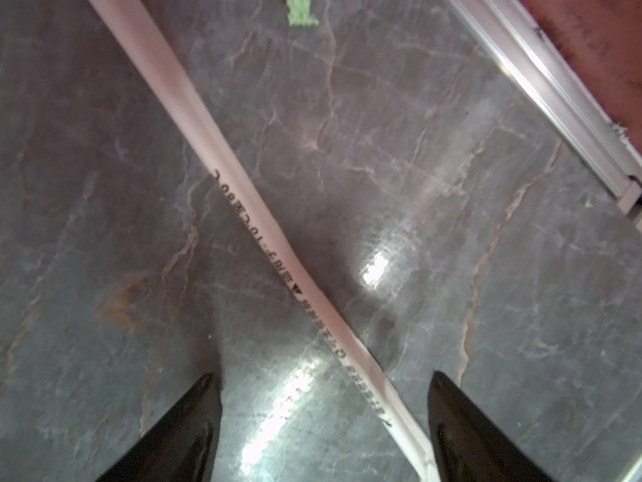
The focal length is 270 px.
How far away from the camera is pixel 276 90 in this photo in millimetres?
87

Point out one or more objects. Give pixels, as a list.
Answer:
- green scrap [300,13]

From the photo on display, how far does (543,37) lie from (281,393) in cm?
15.9

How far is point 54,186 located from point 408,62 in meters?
0.119

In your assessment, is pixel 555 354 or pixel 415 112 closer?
pixel 415 112

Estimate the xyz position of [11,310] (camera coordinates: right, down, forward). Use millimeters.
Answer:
(-98, 21, 85)

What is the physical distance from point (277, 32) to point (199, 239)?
67 mm

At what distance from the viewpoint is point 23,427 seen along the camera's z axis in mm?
92

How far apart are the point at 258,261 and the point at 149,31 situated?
7.2cm

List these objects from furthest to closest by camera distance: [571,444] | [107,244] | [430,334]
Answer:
[571,444] → [430,334] → [107,244]

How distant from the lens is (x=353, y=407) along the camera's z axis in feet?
0.369

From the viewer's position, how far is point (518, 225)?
4.37 inches

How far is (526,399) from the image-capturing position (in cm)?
12.9

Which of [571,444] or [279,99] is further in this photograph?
[571,444]

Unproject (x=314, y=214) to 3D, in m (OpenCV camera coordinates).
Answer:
(-0.002, -0.009, 0.096)

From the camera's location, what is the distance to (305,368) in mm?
104

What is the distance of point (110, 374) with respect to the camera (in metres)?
0.094

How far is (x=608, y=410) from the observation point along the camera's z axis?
0.140 meters
